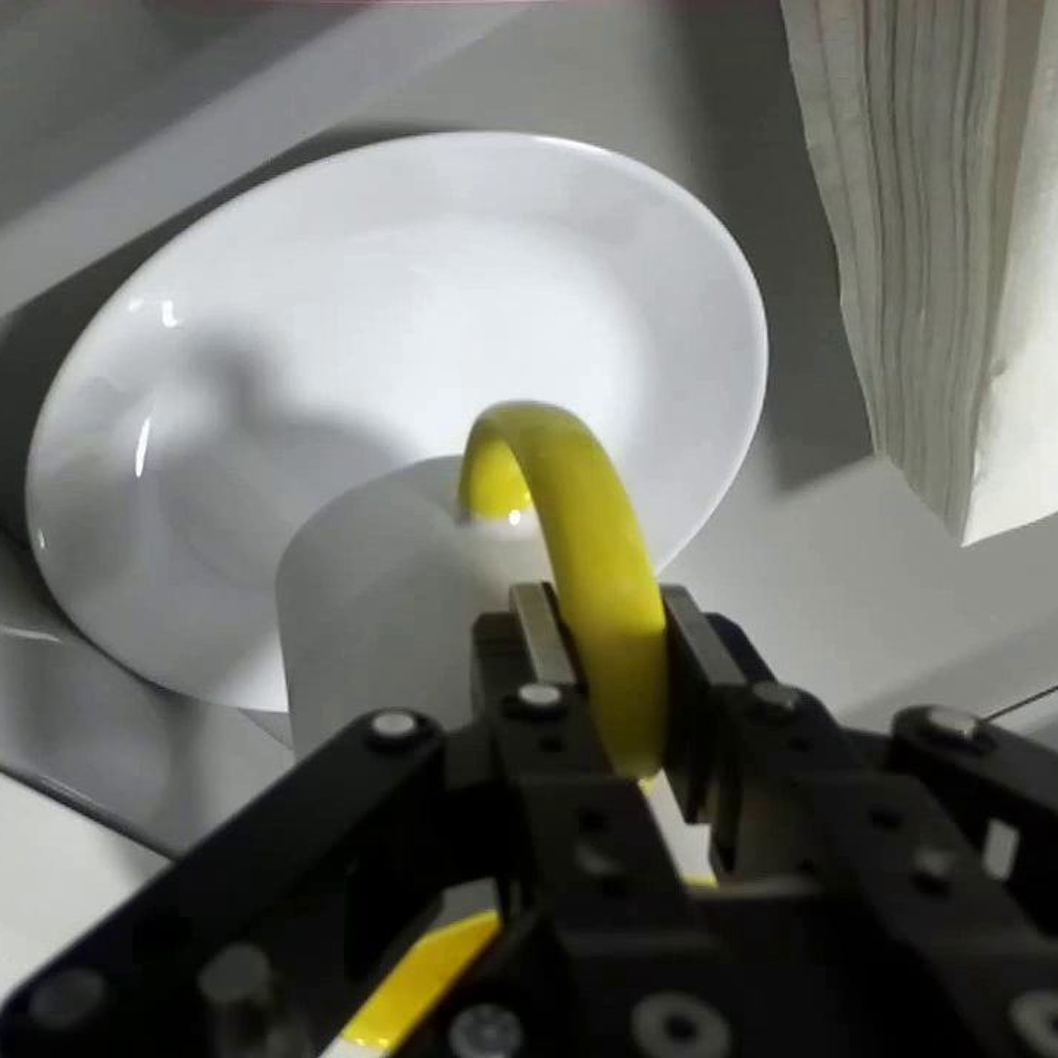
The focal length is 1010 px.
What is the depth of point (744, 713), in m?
0.123
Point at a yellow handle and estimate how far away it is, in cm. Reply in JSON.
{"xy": [535, 465], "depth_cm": 16.5}
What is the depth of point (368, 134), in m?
0.200
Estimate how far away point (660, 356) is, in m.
0.259
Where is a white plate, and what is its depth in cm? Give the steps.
Pixel: (450, 274)
Opposite edges: (32, 539), (745, 264)
Apparent span = sqrt((745 - 32)**2 + (539 - 264)**2) = 764 px
True span ~ 17.6 cm
Distance from the camera = focal length * true span / apparent span = 1010 * 17.6 / 764 = 23.3 cm
